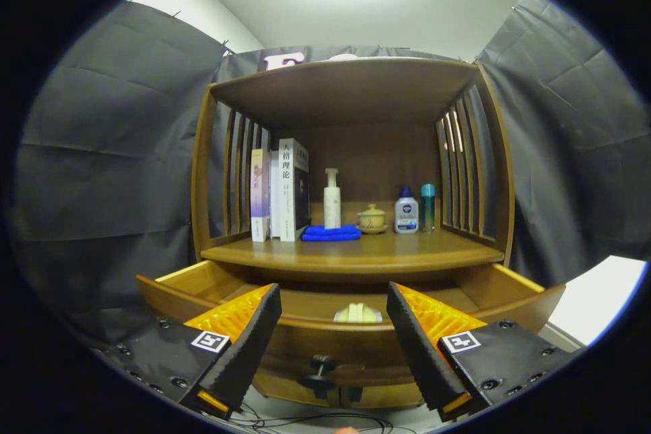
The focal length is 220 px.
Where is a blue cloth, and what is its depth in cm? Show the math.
Pixel: (342, 233)
Edges: (302, 234), (360, 232)
Apparent size = √((360 - 302)² + (234 - 232)²) = 58 px
Real size ≈ 12.9 cm
Distance = focal length × real size / apparent size = 220 × 12.9 / 58 = 48.9 cm
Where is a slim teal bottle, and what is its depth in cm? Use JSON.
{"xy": [429, 193], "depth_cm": 52.4}
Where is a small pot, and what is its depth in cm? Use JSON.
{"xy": [371, 217], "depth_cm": 54.4}
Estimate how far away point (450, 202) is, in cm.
55.8
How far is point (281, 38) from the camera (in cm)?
218.8
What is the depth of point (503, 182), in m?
0.27
